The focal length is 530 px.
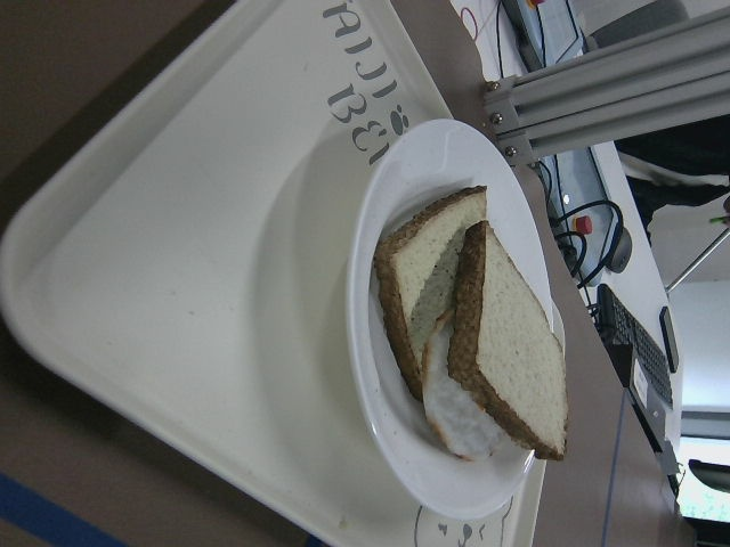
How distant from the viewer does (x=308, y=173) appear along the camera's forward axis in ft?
0.78

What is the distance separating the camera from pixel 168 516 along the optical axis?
0.556 feet

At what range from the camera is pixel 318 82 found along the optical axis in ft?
0.83

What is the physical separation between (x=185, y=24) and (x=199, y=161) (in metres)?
0.05

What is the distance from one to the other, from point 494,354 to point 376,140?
0.12m

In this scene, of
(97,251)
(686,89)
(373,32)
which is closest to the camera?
(97,251)

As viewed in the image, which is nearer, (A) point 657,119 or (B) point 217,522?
(B) point 217,522

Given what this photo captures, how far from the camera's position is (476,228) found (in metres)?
0.28

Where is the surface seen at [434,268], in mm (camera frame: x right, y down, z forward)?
(33, -4, 253)

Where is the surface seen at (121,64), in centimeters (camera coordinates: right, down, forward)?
(-8.4, -7.3, 18.1)

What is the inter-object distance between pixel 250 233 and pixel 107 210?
2.16 inches

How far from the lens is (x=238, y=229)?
206mm

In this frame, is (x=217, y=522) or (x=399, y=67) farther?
(x=399, y=67)

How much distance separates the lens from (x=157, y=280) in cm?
17.7

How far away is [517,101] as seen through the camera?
0.41 metres

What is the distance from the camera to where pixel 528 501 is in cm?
34.3

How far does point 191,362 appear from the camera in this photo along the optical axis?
181 millimetres

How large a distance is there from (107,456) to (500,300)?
18.7 centimetres

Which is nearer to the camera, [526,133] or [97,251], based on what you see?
[97,251]

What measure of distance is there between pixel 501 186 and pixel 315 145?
0.472ft

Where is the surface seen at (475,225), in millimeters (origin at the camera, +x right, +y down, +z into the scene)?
(59, -27, 284)

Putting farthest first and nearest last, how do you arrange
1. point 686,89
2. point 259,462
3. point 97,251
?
point 686,89 > point 259,462 > point 97,251

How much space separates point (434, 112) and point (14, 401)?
0.873 feet
